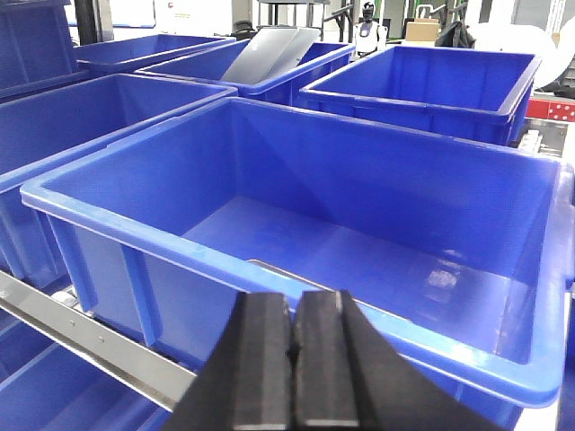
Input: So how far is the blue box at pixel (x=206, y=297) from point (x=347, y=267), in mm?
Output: 259
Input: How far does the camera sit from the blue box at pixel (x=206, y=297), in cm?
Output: 37.9
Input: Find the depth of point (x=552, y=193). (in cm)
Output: 43.8
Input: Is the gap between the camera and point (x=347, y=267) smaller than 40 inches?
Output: Yes
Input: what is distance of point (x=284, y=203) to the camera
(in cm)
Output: 71.4
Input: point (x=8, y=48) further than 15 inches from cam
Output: Yes
